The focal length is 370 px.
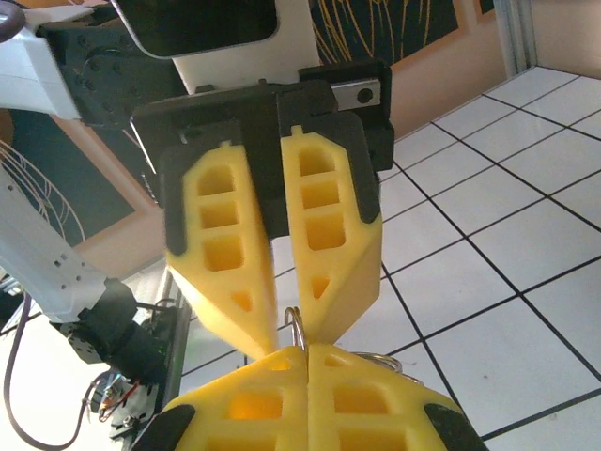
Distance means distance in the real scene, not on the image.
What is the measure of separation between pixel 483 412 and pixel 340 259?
271 mm

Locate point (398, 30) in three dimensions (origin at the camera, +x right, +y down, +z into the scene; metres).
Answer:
(0.172, -0.347, 0.642)

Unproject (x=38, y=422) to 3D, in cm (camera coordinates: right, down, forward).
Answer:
(-39.9, 29.5, 56.2)

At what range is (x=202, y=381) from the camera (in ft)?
1.51

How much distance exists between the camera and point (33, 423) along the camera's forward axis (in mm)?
566

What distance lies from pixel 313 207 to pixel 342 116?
32 mm

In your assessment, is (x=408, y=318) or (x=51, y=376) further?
(x=51, y=376)

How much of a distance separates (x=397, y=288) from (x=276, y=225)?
0.30 m

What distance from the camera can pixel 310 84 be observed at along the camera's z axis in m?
0.13

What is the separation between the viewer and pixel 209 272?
98 millimetres

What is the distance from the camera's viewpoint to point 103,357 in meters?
0.46

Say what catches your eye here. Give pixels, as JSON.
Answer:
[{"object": "keyring", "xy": [295, 324]}]

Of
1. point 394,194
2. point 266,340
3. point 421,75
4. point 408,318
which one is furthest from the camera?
point 421,75

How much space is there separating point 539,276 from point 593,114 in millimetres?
287

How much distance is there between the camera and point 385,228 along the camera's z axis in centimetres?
51.2

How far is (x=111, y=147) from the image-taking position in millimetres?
674

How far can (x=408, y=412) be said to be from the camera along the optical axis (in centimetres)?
6.0

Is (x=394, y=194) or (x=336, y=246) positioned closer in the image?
(x=336, y=246)
